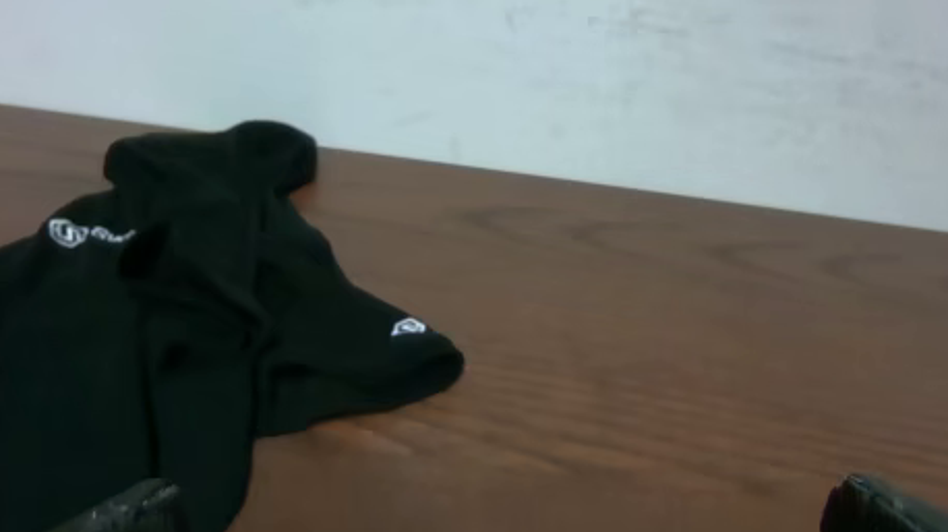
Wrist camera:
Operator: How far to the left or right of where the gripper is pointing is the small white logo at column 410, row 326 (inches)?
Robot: That's 2 inches left.
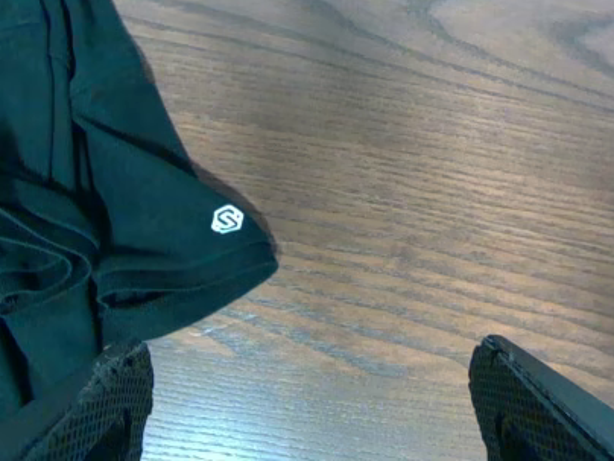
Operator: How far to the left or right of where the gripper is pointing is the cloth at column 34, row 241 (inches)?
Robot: That's 6 inches left.
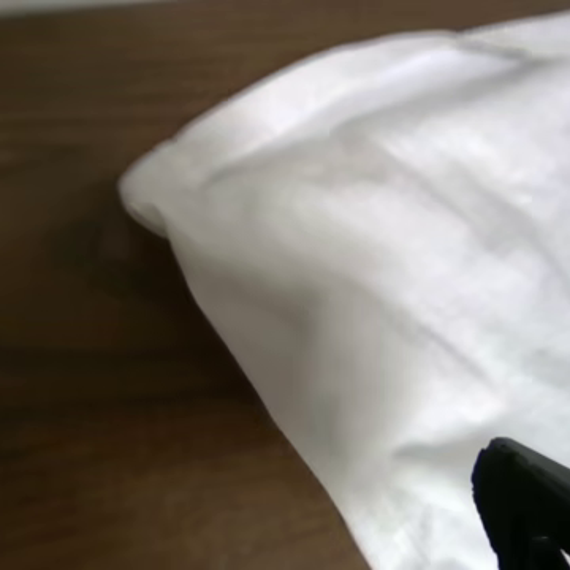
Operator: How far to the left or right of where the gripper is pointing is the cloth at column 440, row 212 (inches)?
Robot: That's 3 inches right.
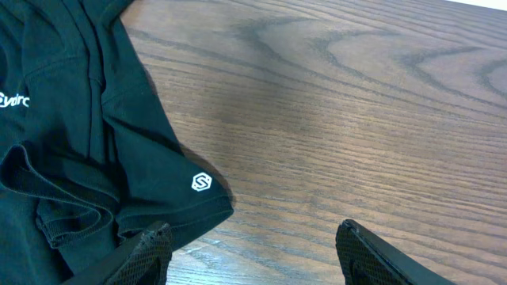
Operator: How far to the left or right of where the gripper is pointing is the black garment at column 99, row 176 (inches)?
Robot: That's 5 inches left.
